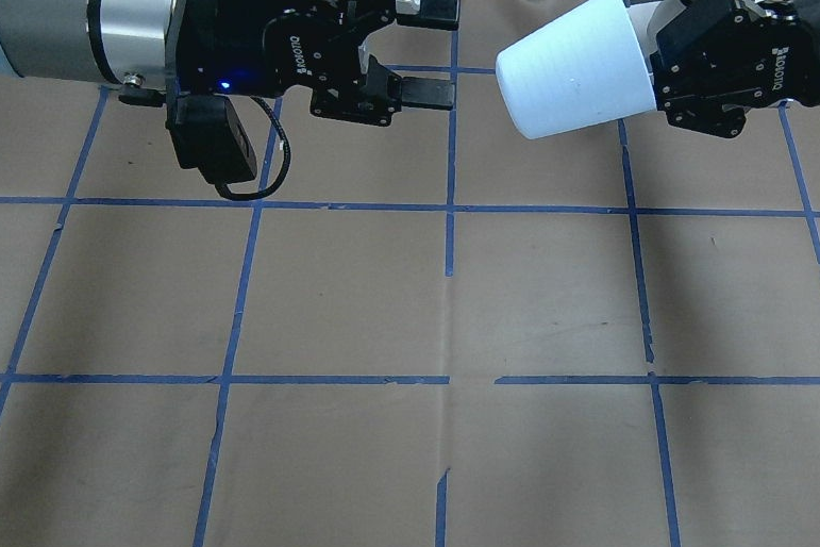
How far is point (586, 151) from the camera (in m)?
1.027
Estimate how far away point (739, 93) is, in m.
0.481
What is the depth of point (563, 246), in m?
0.949
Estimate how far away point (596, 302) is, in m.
0.908
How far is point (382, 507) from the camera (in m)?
0.777
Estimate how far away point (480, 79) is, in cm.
108.7
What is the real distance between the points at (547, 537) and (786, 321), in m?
0.394
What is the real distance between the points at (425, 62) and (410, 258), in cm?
33.2
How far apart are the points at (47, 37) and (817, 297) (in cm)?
84.2
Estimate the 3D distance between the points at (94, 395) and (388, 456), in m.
0.339
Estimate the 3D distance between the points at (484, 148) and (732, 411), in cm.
47.1
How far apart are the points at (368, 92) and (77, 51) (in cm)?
17.9
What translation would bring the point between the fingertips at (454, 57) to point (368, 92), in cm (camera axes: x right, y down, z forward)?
-6.2, 1.8, 1.9
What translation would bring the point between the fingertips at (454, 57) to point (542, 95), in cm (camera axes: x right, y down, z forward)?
5.7, 3.8, -5.3
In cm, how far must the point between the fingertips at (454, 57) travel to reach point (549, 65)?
8.7
